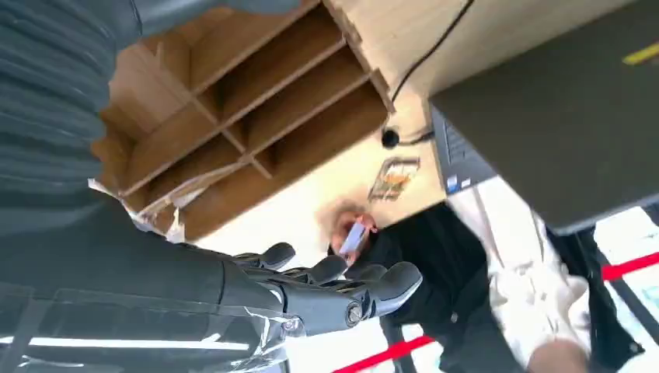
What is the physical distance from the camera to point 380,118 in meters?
0.232

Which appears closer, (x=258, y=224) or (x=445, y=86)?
(x=445, y=86)

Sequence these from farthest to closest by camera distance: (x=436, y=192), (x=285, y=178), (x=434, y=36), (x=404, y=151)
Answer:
1. (x=436, y=192)
2. (x=404, y=151)
3. (x=434, y=36)
4. (x=285, y=178)

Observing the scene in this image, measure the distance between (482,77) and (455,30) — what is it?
0.269 feet

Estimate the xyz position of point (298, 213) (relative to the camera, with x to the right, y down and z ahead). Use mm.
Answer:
(-53, 40, 552)

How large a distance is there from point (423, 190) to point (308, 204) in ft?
0.697

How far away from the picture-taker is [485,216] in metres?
0.789

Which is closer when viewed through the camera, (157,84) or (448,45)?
(157,84)

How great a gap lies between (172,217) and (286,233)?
0.314 meters

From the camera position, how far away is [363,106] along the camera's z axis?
0.247m

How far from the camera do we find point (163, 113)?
27.7 cm

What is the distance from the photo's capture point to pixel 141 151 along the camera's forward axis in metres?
0.274

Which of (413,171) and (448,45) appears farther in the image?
(413,171)

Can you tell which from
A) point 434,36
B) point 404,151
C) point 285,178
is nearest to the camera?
point 285,178

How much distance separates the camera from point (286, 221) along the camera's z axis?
564 millimetres

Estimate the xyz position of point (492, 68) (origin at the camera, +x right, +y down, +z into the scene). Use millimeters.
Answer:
(188, -140, 388)

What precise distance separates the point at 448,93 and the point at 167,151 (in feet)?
1.014

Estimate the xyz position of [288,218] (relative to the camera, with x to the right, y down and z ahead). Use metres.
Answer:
(-0.069, 0.050, 0.560)

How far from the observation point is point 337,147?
0.787ft

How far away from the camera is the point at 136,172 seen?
0.850 ft

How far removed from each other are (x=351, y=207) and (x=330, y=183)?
0.101 m

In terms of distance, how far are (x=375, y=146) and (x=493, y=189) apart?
0.474 m

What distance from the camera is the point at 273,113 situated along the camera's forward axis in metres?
0.247
